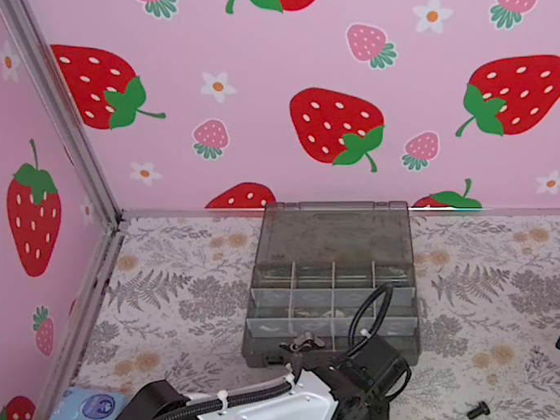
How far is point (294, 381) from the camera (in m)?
0.604
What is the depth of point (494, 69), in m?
1.033
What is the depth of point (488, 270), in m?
1.142
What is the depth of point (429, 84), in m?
1.056
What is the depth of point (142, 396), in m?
0.499
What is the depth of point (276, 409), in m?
0.572
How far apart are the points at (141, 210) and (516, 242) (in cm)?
78.7
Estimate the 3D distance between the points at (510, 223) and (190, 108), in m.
0.667
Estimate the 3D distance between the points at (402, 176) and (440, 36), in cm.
29.9
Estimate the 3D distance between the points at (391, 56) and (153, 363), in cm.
66.4
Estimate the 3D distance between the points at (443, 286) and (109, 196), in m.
0.705
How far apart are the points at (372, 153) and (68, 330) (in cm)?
66.7
